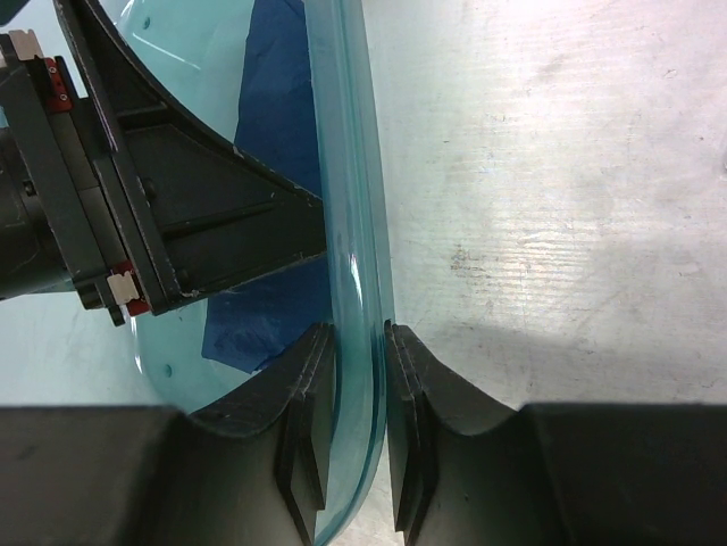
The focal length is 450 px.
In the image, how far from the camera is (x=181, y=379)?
0.277 m

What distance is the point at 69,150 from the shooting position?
0.134 m

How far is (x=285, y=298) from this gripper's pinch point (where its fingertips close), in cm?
5.7

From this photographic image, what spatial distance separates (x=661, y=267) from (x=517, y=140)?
2.96 inches

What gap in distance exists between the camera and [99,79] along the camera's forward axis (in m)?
0.129

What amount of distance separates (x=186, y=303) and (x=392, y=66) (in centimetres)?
15.1

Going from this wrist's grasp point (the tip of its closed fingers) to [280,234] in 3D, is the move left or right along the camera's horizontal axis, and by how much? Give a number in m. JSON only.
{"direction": "left", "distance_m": 0.027}

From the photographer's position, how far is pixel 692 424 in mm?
33

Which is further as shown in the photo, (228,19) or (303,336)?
(228,19)

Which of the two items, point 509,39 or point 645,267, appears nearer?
point 645,267

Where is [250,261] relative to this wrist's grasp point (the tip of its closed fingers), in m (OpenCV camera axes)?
(-0.037, -0.022, 0.011)

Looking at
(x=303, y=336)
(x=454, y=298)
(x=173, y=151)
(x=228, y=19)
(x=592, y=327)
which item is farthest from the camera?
(x=228, y=19)

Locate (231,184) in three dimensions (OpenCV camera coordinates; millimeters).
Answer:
(-46, -31, 158)

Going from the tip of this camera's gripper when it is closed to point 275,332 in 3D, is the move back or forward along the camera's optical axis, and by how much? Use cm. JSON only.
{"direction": "forward", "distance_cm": 4.7}

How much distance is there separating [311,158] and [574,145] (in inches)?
4.44

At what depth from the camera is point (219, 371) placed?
10.31 inches

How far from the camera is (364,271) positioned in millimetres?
135

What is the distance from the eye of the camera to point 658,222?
0.165m

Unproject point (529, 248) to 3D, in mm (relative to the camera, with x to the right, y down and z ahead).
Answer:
(70, -10, 186)

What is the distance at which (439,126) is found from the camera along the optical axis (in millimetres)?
206

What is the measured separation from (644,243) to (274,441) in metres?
0.172

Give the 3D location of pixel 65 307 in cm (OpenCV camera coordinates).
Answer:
(-22.5, 2.7, 33.7)

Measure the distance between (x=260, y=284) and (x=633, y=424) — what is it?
0.181 meters

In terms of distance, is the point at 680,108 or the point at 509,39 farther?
the point at 509,39

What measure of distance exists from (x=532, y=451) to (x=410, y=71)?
0.697 feet

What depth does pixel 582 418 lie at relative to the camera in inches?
1.29

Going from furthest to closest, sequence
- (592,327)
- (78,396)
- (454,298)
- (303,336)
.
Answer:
(78,396)
(454,298)
(592,327)
(303,336)
